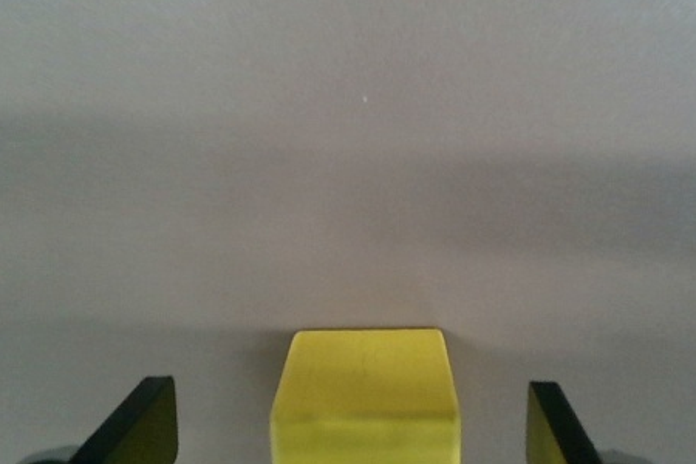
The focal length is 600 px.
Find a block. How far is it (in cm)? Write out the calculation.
Location: (367, 423)
Opposite edges: (271, 437), (460, 437)
Size in pixels = 460 − 271 = 189 px
Physical size ≈ 4.9 cm
Distance = focal length × physical size / size in pixels = 600 × 4.9 / 189 = 15.6 cm
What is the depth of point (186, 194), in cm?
19.1
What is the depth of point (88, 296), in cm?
19.8
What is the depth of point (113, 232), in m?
0.194
